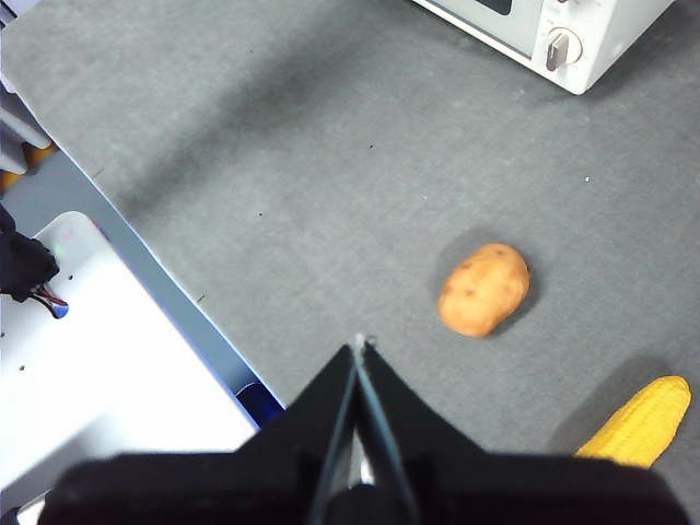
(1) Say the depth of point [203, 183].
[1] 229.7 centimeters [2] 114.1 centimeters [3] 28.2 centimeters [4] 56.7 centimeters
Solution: [4]
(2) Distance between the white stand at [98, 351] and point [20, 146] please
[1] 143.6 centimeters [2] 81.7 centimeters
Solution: [1]
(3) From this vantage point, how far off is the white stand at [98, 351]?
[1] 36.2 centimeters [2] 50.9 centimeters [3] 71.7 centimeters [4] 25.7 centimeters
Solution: [2]
